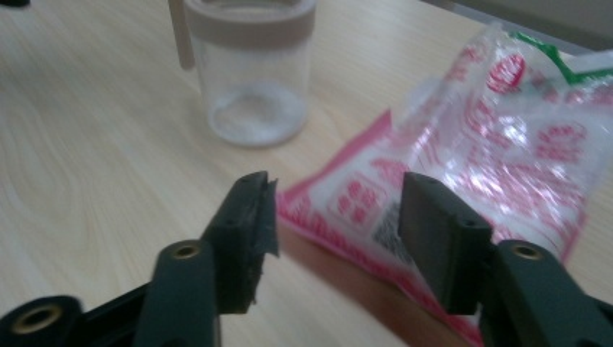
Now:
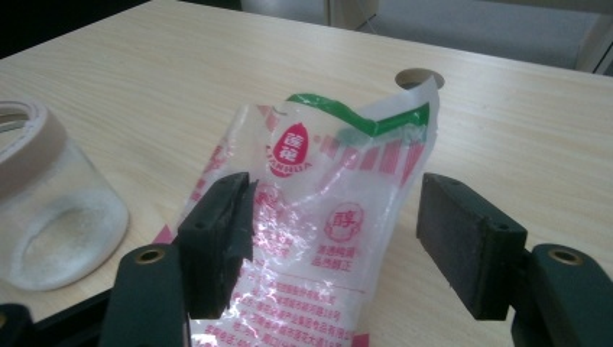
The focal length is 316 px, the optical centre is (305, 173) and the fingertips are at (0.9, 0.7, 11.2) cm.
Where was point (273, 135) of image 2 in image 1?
[499, 56]
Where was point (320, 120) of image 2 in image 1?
[535, 57]
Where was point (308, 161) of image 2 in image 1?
[520, 86]
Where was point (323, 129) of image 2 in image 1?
[536, 64]
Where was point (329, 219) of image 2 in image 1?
[542, 130]
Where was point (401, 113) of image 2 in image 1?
[601, 68]
